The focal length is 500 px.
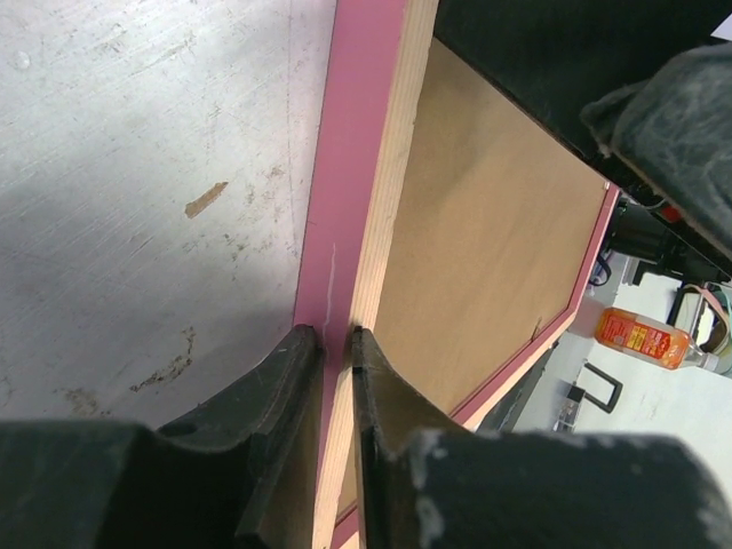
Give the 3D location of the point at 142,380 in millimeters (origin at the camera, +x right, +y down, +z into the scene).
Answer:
(-52, 25, 112)

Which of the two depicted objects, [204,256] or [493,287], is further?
[493,287]

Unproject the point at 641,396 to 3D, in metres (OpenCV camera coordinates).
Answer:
(1.275, 0.565, 2.312)

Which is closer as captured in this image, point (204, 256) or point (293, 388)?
point (293, 388)

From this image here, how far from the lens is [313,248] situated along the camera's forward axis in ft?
0.47

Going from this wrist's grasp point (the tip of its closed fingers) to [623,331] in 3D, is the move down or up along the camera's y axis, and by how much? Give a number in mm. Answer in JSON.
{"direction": "down", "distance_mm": 88}

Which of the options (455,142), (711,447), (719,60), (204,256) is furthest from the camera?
(711,447)

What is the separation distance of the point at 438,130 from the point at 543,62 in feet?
0.14

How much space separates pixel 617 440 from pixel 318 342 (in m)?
0.12

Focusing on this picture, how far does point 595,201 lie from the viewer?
45.8cm

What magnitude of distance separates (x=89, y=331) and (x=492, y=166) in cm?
18.5

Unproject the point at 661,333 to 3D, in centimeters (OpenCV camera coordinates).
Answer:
(53.6, 10.7, 90.8)

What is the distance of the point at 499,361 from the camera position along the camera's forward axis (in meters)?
0.36

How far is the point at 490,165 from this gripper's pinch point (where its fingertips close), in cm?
12.4

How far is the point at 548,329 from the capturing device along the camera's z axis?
18.30 inches

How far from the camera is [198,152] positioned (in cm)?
10.5

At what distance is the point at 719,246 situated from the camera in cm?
7.0

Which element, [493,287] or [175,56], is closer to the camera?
[175,56]

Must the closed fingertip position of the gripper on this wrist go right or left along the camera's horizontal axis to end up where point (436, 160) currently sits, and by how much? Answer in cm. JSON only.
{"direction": "right", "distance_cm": 3.5}

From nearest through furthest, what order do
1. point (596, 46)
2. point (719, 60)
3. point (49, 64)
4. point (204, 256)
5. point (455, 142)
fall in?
point (719, 60) → point (49, 64) → point (204, 256) → point (596, 46) → point (455, 142)

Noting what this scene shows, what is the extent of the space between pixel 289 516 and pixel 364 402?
0.02 m

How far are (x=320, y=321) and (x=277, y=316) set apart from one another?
0.01m

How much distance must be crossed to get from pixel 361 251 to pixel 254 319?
36mm

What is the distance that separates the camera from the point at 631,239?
59.4cm

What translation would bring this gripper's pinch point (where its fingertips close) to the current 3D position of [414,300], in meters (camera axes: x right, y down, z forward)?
(0.030, -0.008, 0.059)

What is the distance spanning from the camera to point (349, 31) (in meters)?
0.12

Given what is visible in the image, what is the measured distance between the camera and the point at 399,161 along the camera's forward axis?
136mm
